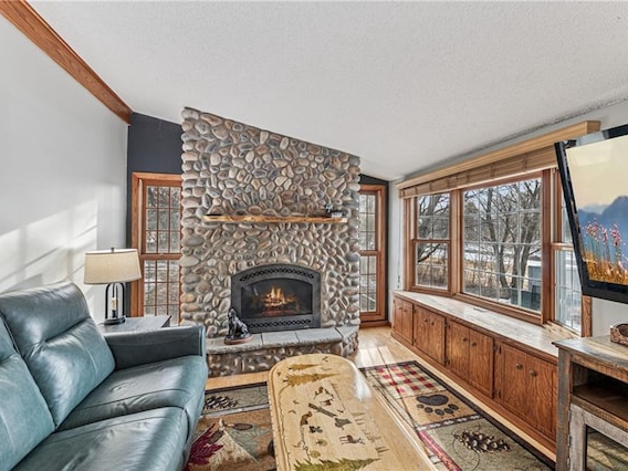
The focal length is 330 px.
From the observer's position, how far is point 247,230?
3.67 metres

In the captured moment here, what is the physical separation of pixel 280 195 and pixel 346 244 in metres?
0.99

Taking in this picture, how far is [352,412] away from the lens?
1.67m

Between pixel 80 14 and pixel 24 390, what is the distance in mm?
2176

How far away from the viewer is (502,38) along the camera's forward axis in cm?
151

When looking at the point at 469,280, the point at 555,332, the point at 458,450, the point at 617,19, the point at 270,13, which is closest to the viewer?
the point at 617,19

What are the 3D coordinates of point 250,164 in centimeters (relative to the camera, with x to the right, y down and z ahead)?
(-71, -80, 371)

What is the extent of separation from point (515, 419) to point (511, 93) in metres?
2.24

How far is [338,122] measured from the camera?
298cm

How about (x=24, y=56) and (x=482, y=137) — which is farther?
(x=482, y=137)

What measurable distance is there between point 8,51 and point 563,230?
401 cm

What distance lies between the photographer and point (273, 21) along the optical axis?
175 cm

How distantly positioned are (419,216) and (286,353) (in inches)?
94.3

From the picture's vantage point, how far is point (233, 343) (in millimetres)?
3342

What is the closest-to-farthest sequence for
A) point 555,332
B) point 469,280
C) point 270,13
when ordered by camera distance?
point 270,13, point 555,332, point 469,280

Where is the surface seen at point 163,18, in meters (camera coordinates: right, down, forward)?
(-0.87, -1.26, 1.92)

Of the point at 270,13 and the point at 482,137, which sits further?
the point at 482,137

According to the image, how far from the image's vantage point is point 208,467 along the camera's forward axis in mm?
1970

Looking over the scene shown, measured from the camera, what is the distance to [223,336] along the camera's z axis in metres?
3.59

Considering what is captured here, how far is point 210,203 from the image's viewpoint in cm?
362

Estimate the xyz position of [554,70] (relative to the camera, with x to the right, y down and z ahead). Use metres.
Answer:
(1.28, -0.88, 1.71)

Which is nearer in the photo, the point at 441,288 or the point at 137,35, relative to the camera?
the point at 137,35

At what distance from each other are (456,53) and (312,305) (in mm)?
2908
